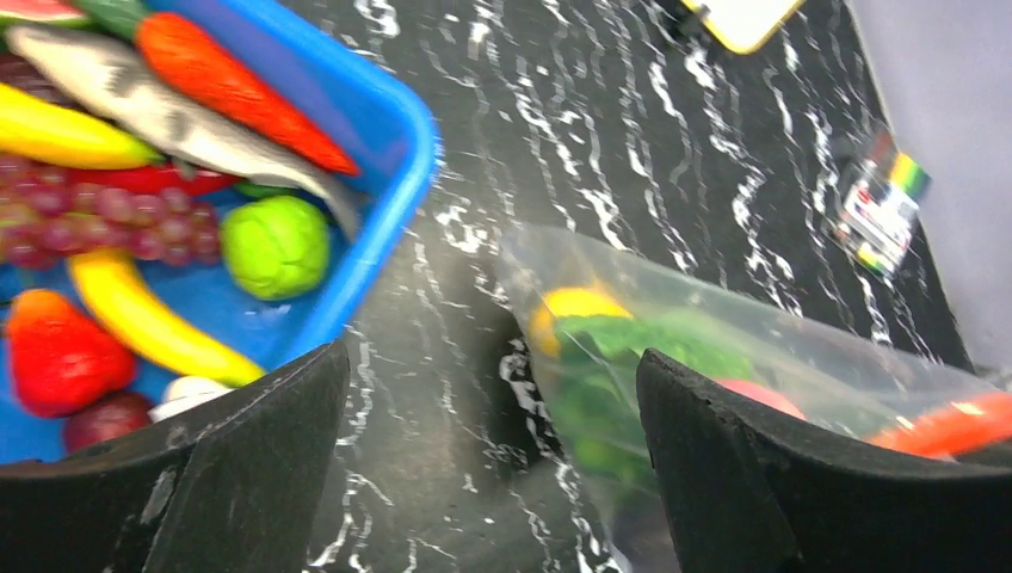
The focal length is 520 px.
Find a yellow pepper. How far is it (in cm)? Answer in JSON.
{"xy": [50, 134], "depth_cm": 28.2}
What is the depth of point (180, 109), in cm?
30.4
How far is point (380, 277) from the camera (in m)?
0.406
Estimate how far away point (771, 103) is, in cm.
54.1
